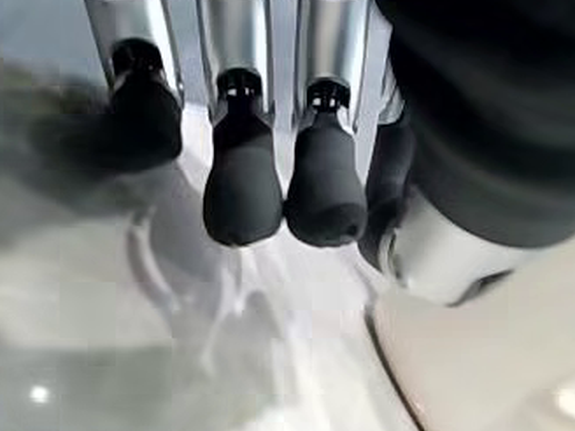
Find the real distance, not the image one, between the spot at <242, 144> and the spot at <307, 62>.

Approx. 2.6 cm.

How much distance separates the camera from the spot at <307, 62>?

Approx. 13.4 cm.

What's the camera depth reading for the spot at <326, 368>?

Approx. 16.7 cm.

